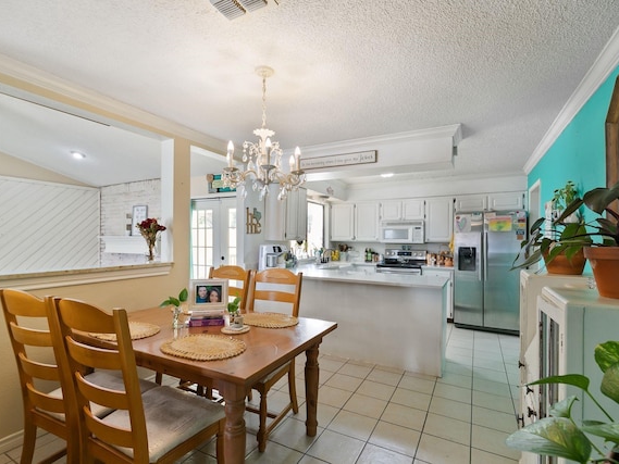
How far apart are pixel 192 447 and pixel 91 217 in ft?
17.5

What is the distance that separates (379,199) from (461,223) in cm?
156

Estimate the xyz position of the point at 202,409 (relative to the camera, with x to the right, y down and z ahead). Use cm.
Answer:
(-52, 87, 146)

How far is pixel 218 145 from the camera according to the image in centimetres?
336

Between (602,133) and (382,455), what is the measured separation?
2.38m

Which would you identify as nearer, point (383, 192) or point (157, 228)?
point (157, 228)

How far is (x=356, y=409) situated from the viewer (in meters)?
2.34

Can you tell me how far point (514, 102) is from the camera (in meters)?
2.38

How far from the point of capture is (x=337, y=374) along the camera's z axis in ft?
9.69

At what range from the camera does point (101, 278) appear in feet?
7.58

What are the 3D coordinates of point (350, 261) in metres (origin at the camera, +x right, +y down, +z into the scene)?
(0.83, 0.60, 6.10)

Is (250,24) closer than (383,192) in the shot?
Yes

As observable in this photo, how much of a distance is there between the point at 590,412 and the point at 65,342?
73.4 inches

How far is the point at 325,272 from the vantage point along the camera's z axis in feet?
12.7

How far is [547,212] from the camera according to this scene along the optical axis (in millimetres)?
3059

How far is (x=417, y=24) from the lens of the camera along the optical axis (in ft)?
4.98

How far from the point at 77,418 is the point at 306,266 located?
145 inches

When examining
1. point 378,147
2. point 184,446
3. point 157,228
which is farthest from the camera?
point 378,147

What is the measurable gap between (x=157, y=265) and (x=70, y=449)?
1.56 meters

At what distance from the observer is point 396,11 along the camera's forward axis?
1.43 m

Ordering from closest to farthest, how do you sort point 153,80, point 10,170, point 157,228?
point 153,80, point 157,228, point 10,170

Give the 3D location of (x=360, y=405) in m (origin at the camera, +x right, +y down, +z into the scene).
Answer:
(0.40, 1.38, 2.39)

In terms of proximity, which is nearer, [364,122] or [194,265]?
[364,122]
